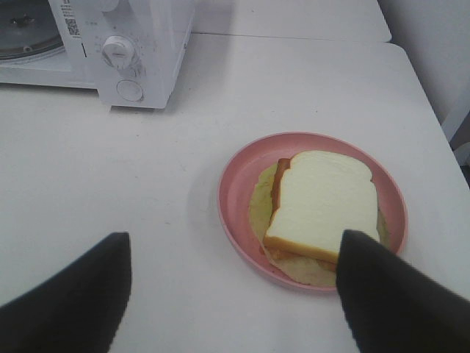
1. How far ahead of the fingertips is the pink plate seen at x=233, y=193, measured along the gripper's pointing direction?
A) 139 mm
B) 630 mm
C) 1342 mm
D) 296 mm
D)
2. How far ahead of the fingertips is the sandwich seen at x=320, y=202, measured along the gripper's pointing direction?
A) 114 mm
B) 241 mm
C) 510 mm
B)
